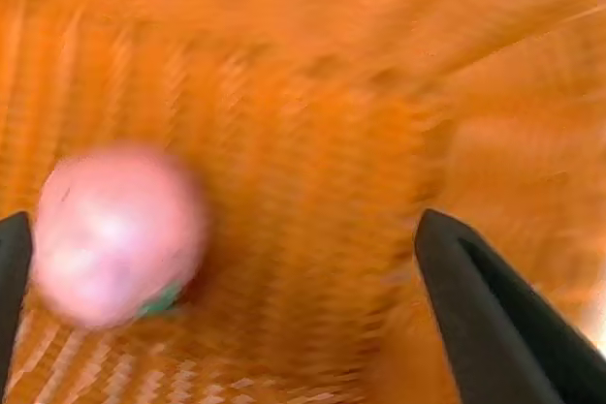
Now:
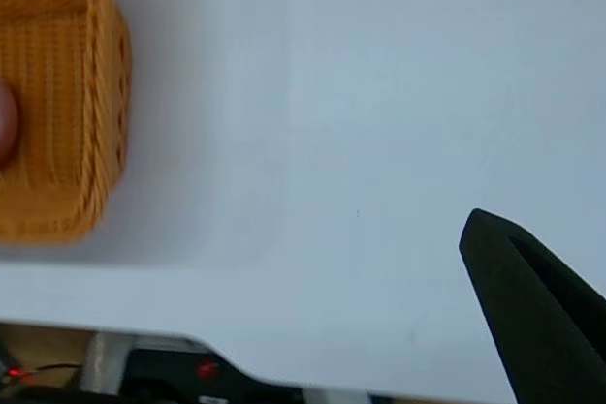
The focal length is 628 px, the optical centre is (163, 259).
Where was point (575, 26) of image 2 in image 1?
out of view
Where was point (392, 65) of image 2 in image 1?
out of view
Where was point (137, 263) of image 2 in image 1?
out of view
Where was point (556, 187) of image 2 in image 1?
out of view
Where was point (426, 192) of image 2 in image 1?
out of view
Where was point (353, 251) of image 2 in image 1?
out of view
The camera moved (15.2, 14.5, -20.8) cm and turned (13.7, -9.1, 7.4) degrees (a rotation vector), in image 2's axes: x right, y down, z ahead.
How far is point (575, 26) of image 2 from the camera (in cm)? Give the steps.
Same point in image 1: out of view, so can't triangulate
Depth by eye ≈ 32.9 cm
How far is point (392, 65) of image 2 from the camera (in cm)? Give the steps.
Same point in image 1: out of view, so can't triangulate
Depth by eye ≈ 36.7 cm
